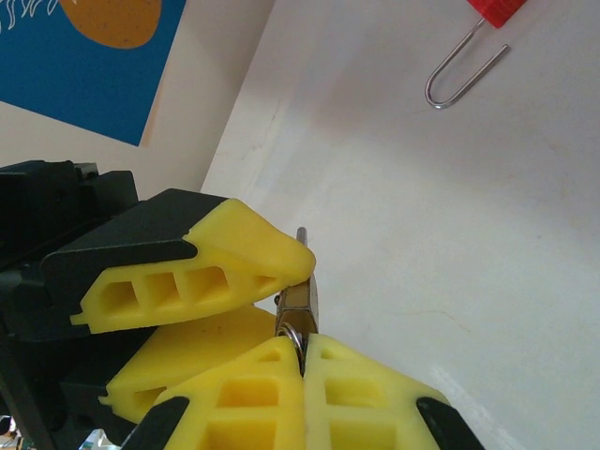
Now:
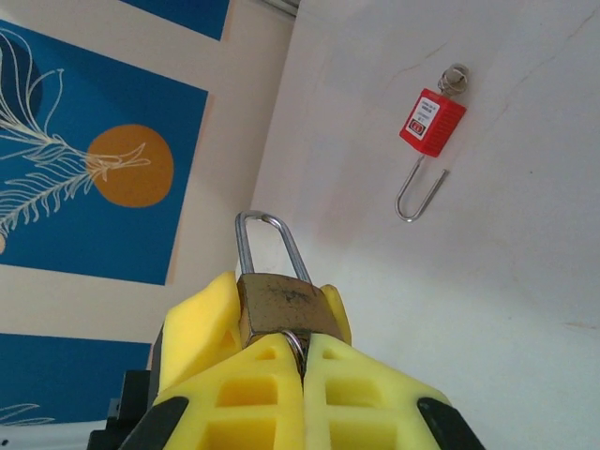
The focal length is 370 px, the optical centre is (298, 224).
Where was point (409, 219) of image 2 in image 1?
[438, 105]
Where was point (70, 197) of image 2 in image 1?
[29, 14]
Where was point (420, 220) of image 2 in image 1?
[453, 108]
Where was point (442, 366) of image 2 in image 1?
[436, 277]
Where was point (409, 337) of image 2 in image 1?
[404, 240]
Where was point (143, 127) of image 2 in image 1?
out of view
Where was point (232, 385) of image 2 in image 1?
on the gripper
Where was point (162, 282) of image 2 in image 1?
[136, 143]
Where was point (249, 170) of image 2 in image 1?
[251, 32]
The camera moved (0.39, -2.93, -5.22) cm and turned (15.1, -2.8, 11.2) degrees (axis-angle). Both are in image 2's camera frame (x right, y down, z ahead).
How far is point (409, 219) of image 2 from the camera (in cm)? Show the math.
Match in image 1: (438, 105)
Lens distortion: small
With the camera's turn undone = (438, 105) rotated by (-15.1, 2.8, -11.2) degrees = (435, 179)
Shift in y = 179 − 219 = -40 px
Pixels from centre = 179 − 224 = -45 px
Depth = (focal length × move down − pixels from centre × move ahead) ÷ shift = (370 × (-2.93) − (-45) × (-5.22)) ÷ (-40) = (-1084.1 − 234.9) ÷ (-40) = -1319 ÷ (-40) = 33.0 cm
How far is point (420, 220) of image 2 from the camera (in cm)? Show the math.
Match in image 1: (453, 108)
Lens distortion: small
With the camera's turn undone = (453, 108) rotated by (-15.1, 2.8, -11.2) degrees = (450, 179)
Shift in y = 179 − 220 = -41 px
Pixels from centre = 179 − 224 = -45 px
Depth = (focal length × move down − pixels from centre × move ahead) ÷ shift = (370 × (-2.93) − (-45) × (-5.22)) ÷ (-41) = (-1084.1 − 234.9) ÷ (-41) = -1319 ÷ (-41) = 32.2 cm
